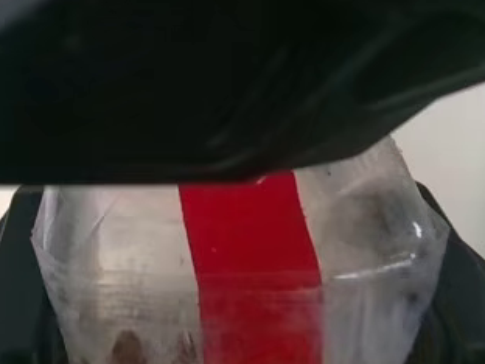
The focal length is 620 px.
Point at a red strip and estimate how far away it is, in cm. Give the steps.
Position in the image: (255, 263)
Opposite edges: (203, 338), (321, 325)
Apparent size = √((321 - 203)² + (338 - 325)²) = 119 px
Real size ≈ 1.1 cm
Depth = focal length × real size / apparent size = 620 × 1.1 / 119 = 5.7 cm
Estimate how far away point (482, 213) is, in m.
0.30
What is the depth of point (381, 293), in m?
0.06
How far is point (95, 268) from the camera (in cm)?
6.1
